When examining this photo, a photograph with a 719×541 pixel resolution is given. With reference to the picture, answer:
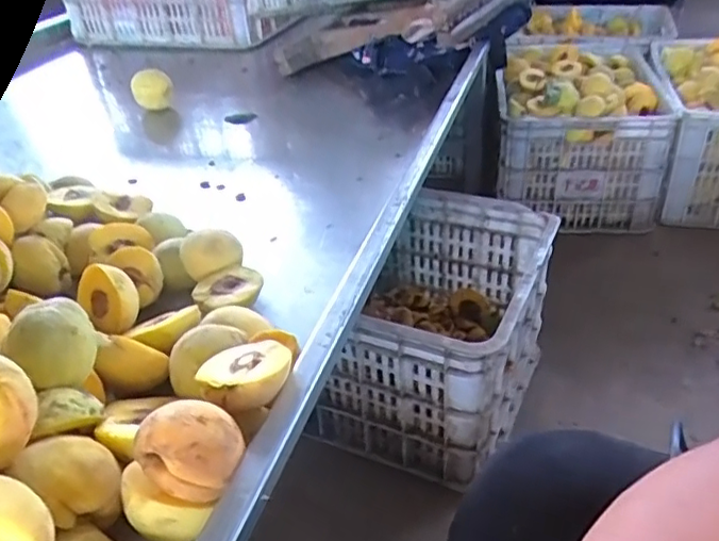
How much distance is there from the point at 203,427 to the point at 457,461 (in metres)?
0.57

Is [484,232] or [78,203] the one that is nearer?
[78,203]

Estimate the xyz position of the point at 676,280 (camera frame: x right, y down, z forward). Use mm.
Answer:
(593, 19, 1168)

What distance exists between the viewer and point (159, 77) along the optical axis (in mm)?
1070

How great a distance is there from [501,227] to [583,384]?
0.30m

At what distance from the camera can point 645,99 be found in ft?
3.93

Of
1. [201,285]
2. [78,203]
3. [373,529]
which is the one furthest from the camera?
[373,529]

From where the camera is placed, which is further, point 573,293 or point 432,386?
point 573,293

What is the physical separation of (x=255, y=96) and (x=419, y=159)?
0.74 m

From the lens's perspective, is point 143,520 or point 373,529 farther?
point 373,529

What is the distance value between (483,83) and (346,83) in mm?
356

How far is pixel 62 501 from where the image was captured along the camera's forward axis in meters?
0.37

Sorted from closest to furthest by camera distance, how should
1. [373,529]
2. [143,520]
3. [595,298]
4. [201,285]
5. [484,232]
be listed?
[143,520] → [201,285] → [373,529] → [484,232] → [595,298]

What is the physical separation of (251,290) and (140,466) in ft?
0.77

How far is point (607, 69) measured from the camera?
4.048 ft

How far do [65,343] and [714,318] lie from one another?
1047mm

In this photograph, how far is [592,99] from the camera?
1.16m

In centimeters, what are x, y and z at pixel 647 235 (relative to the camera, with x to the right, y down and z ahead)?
(57.2, -6.9, 124.2)

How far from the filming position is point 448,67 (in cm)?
111.4

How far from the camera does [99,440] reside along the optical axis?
0.42m

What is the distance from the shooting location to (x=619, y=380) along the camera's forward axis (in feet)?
3.40

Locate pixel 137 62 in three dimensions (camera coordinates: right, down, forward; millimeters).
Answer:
(-519, -487, 1464)

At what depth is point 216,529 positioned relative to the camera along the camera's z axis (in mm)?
348
